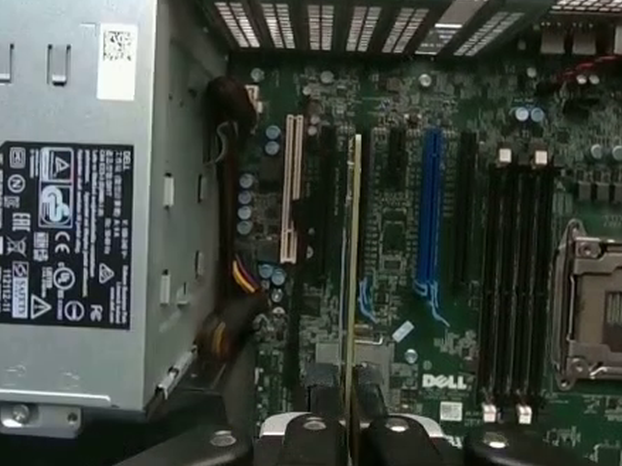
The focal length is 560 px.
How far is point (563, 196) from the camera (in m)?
0.331
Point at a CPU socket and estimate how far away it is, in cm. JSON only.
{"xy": [618, 288], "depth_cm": 32.8}
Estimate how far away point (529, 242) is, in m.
0.330
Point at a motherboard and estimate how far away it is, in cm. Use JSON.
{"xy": [526, 221], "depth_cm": 33.0}
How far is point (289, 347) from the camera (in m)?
0.336
